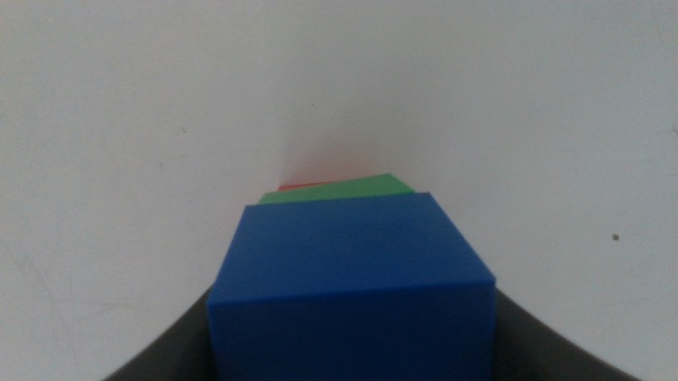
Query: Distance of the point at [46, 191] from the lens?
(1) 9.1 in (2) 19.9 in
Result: 1
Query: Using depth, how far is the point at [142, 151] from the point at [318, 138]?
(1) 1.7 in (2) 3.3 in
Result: 2
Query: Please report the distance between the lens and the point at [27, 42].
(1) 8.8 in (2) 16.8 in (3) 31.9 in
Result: 1
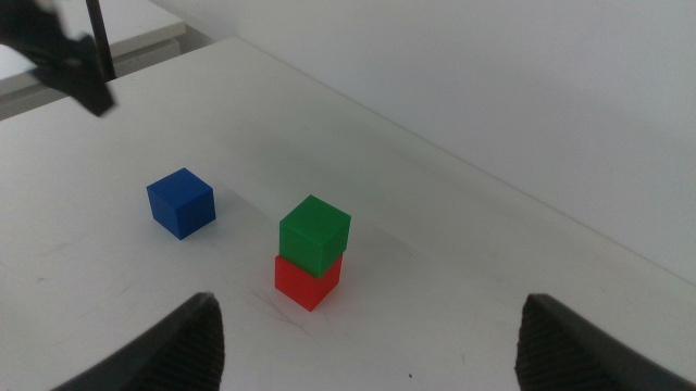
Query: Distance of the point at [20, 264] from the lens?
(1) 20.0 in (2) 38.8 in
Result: 1
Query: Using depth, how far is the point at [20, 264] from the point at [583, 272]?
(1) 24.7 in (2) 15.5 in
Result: 1
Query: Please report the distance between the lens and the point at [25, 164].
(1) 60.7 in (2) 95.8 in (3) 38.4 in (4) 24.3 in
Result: 4
